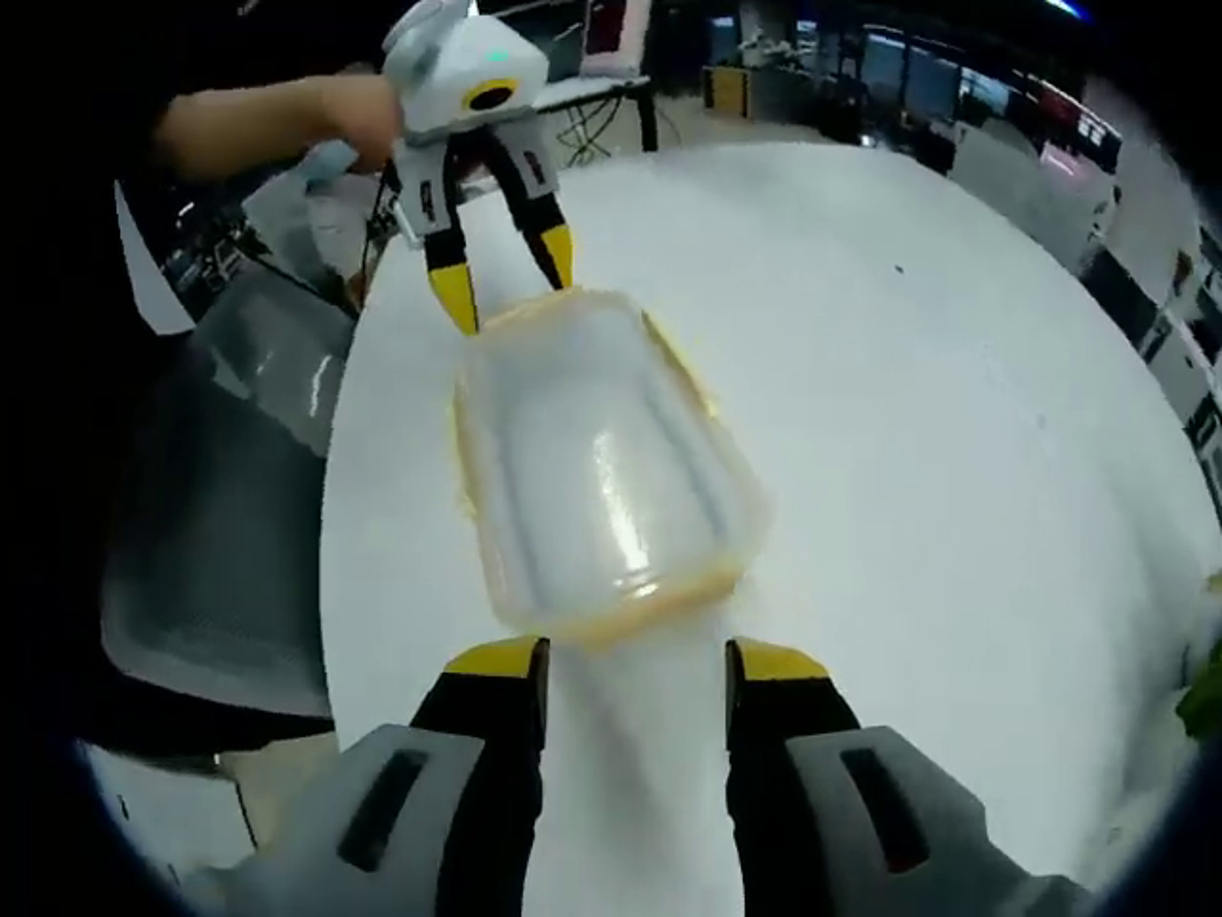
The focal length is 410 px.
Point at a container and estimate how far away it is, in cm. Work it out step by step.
Position in the image: (602, 459)
Edge pixels: (469, 509), (717, 417)
Size in the image = √((717 − 469)² + (509 − 417)²) = 265 px
True size ≈ 16.7 cm
Distance from the camera = focal length × true size ÷ size in the image = 410 × 16.7 ÷ 265 = 25.8 cm
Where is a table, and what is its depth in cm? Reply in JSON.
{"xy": [955, 421], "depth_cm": 22.7}
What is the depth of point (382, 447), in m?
0.280
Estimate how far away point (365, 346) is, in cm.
36.2
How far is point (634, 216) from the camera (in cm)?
41.7
